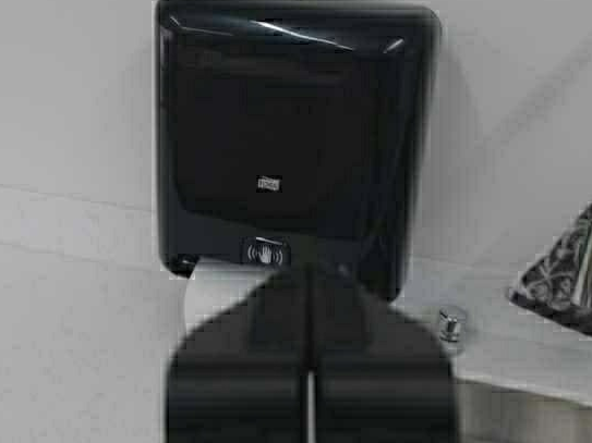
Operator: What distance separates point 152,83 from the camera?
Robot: 96.0 centimeters.
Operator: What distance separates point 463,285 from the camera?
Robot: 95.2 centimeters.
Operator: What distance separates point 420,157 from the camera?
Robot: 79.6 centimeters.
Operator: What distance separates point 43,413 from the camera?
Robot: 77.0 centimeters.
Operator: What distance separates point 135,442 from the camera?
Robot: 73.6 centimeters.
